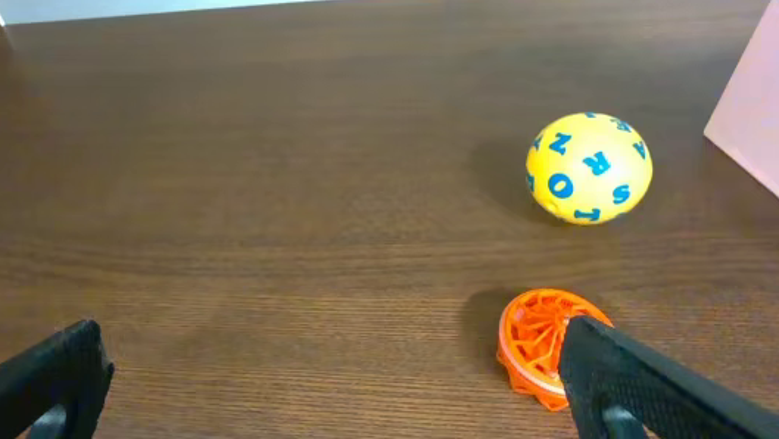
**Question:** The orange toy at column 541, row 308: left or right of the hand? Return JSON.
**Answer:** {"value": "right"}

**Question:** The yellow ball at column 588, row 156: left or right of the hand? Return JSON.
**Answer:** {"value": "right"}

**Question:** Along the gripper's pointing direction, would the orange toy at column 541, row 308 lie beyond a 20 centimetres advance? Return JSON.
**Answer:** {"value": false}

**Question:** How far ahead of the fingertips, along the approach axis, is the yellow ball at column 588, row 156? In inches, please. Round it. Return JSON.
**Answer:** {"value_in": 6}

